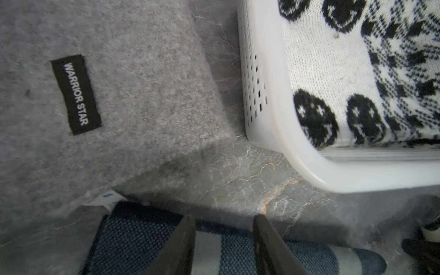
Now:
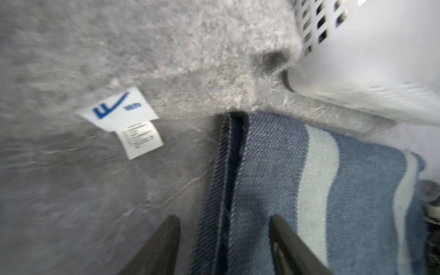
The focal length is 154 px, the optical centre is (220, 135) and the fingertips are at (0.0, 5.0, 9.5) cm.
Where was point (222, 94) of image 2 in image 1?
[168, 181]
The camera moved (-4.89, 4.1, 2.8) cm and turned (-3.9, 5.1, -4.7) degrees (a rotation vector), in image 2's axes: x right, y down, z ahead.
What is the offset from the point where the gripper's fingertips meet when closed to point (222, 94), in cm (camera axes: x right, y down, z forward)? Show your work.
Same point in image 1: (168, 181)
Lens distortion: small, but non-square pixels can throw off triangulation
Estimated depth ≈ 7.8 cm
Right of the camera = (x - centre x) · depth / focal length = (222 - 220) · 7.8 / 154 = 0.1 cm
Down from the camera = (y - centre y) · depth / focal length = (94 - 135) · 7.8 / 154 = -2.1 cm
From the fingertips = (right, down, depth) - fingertips = (0.1, -2.1, 7.8) - (0.0, 5.0, 9.5) = (0.1, -7.1, -1.7) cm
Is that point where the fingertips would close? no
